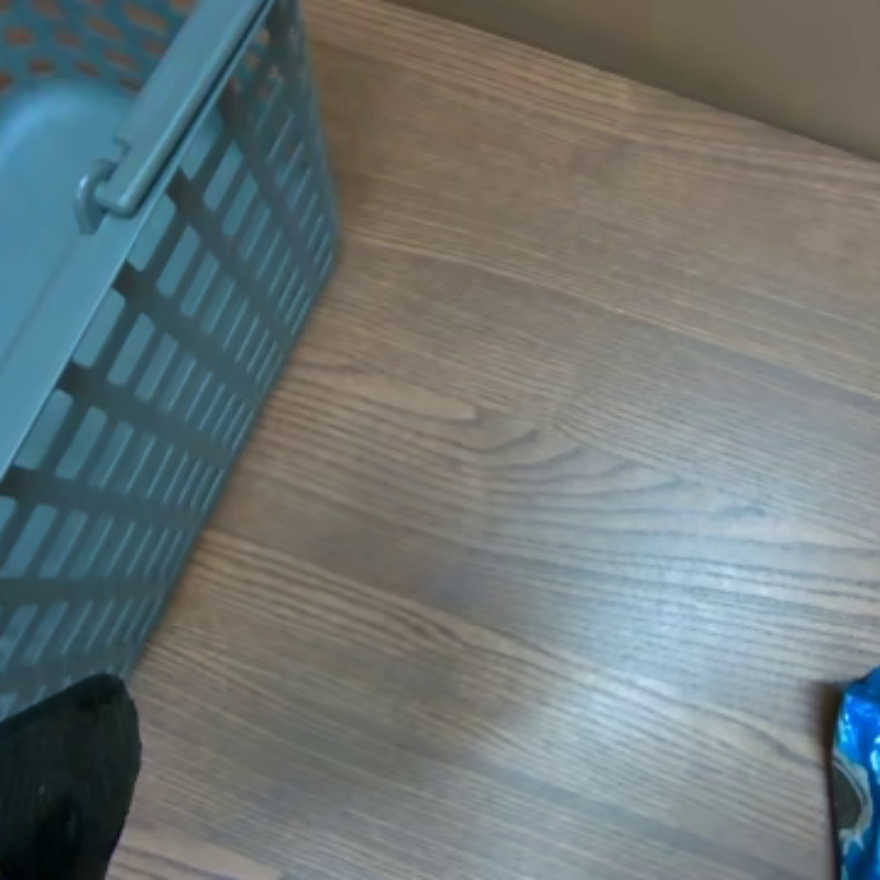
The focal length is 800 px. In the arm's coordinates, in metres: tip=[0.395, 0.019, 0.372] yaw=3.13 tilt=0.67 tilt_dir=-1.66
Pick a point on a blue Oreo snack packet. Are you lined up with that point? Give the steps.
Blue Oreo snack packet: at (878, 810)
Where the gripper would land if it went straight down: (498, 639)
Error right in the picture ≈ 0.208 m
Error up in the picture ≈ -0.088 m
Picture right, in the arm's axes = (cos(yaw), sin(yaw)) = (cos(3.13), sin(3.13)) = (-1.000, 0.012)
Picture up, in the arm's axes = (-sin(yaw), cos(yaw)) = (-0.012, -1.000)
Move = error right · picture right + error up · picture up = 0.208 · (-1.000, 0.012) + (-0.088) · (-0.012, -1.000) = (-0.207, 0.090) m
Goal = tip + move = (0.395, 0.019) + (-0.207, 0.090) = (0.188, 0.109) m
Distance to move = √((-0.207)² + 0.090²) = 0.226 m
Lined up (within 0.02 m)? 0.226 ≥ 0.02, so no
